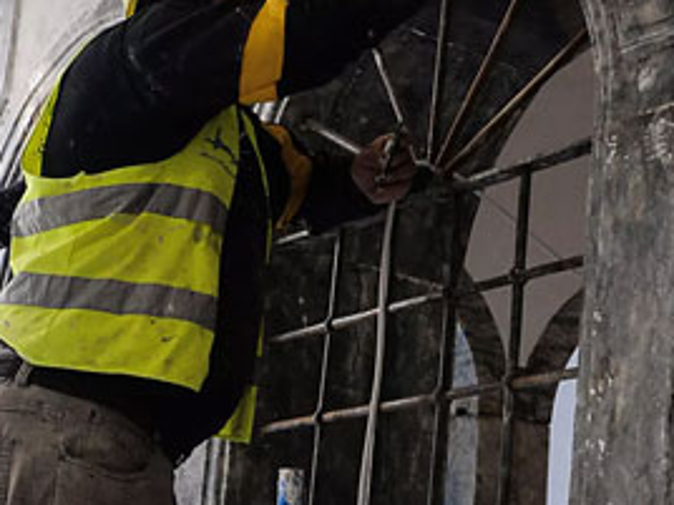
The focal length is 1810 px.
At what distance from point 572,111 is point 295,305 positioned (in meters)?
2.49

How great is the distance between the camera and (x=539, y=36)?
4.17m

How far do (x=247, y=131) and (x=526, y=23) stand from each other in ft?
2.73

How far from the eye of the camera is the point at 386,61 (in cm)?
429

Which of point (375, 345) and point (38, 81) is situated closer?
point (375, 345)

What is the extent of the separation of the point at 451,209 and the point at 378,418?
0.50m

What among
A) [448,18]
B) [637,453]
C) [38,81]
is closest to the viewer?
[637,453]

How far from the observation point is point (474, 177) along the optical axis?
12.8 feet

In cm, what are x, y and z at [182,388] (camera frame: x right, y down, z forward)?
(-29, 25, 336)

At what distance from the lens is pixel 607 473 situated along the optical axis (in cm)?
300

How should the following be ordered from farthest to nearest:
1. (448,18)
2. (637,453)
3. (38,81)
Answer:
(38,81)
(448,18)
(637,453)

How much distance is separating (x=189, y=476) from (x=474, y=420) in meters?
1.27

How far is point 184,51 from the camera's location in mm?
3213

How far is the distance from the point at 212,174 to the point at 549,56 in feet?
3.82

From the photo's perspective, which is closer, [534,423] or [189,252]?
[189,252]

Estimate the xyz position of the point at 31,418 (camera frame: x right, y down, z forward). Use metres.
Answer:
(-0.54, 0.30, 3.25)

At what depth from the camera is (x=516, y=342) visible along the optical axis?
3705mm

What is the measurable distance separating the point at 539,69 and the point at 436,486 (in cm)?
107

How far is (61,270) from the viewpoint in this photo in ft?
11.0

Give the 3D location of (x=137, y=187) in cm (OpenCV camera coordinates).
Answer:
(-37, -12, 338)

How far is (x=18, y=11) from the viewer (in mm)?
6041

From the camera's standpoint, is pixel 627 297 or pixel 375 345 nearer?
pixel 627 297

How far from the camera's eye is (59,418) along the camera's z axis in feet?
10.7
